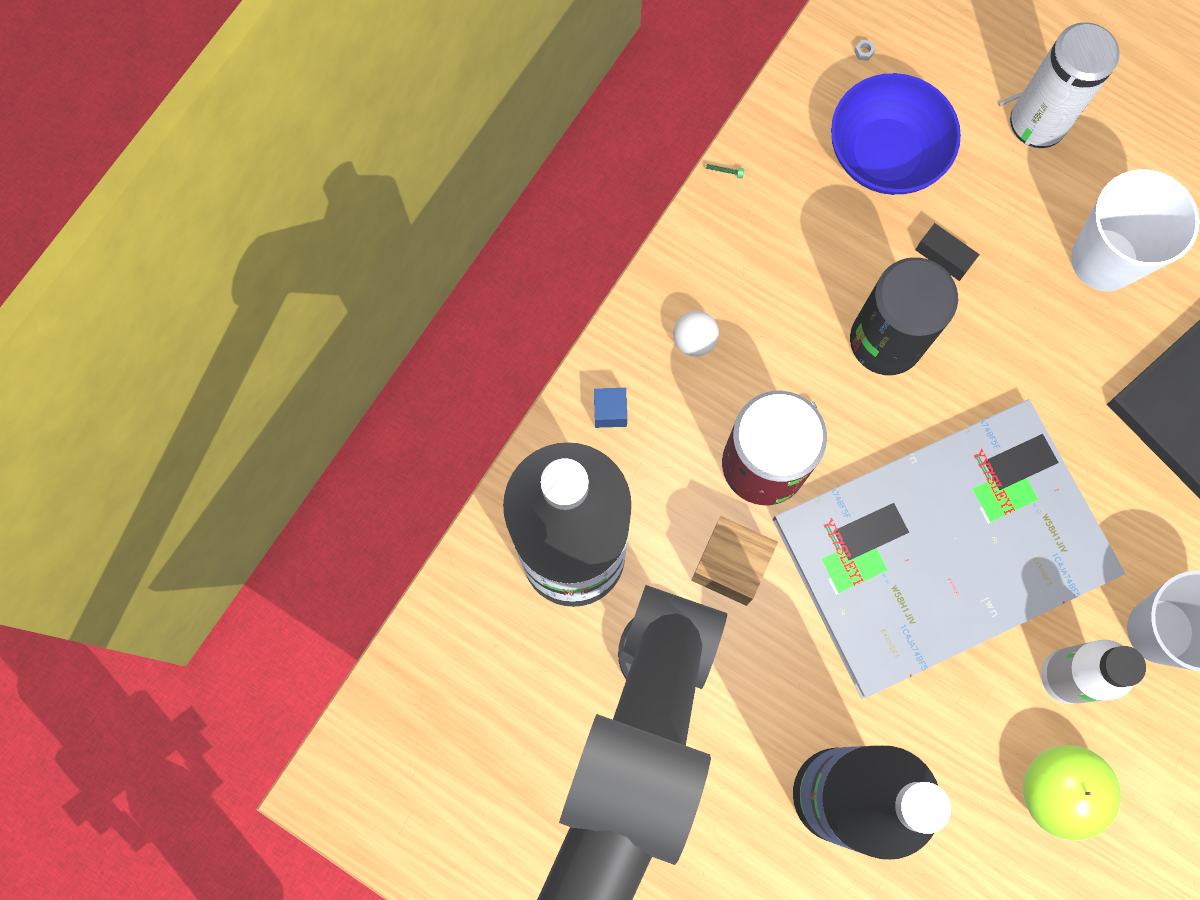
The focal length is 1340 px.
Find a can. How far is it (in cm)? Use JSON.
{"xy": [773, 447], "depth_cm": 105.5}
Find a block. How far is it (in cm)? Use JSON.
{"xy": [947, 251], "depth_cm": 118.5}
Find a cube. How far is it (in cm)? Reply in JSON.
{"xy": [610, 407], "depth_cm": 114.7}
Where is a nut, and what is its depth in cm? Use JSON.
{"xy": [864, 45], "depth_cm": 125.0}
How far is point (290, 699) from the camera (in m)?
1.767
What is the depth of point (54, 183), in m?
1.931
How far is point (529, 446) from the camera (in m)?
1.168
